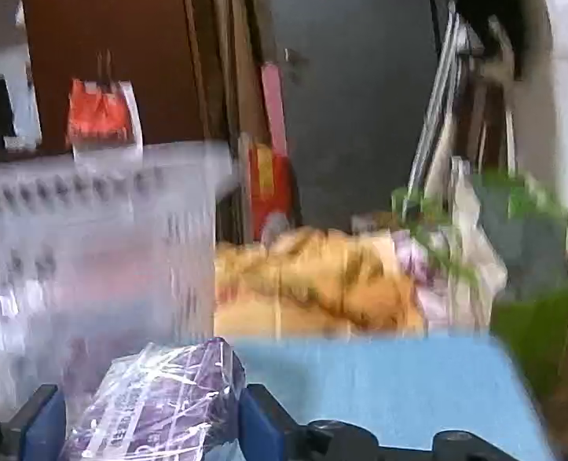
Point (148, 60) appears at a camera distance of 95.1 inches.
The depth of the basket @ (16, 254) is 9.5 inches.
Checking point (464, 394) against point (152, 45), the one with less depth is point (464, 394).
